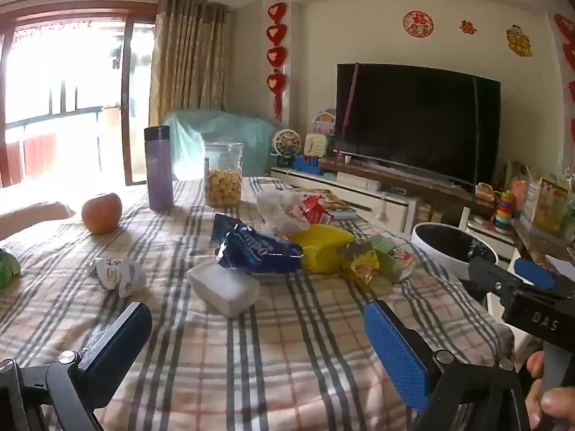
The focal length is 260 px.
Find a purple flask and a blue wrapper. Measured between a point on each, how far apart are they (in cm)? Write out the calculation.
Purple flask: pixel (158, 145), depth ≈ 52.9 cm
Blue wrapper: pixel (248, 251), depth ≈ 29.4 cm
Offset in the image plane ≈ 29.9 cm
Depth offset = 52.9 − 29.4 = 23.5 cm
Straight-line distance = √(offset in the image plane² + depth offset²) = √(29.9² + 23.5²) = 38.0 cm
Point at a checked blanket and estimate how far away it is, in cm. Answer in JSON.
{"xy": [281, 400], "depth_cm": 17.6}
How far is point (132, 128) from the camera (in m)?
2.317
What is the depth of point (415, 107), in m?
1.279
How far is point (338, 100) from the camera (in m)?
1.666
